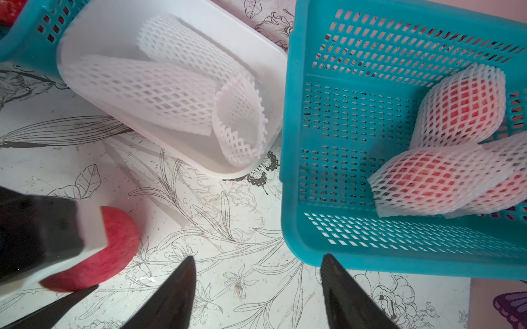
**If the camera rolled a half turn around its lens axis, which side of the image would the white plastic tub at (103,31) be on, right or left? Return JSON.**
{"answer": "right"}

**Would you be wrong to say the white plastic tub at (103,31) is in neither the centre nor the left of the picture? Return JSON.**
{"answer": "yes"}

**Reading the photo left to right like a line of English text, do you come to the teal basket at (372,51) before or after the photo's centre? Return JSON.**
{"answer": "after"}

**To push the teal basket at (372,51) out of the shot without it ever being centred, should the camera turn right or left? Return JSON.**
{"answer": "left"}

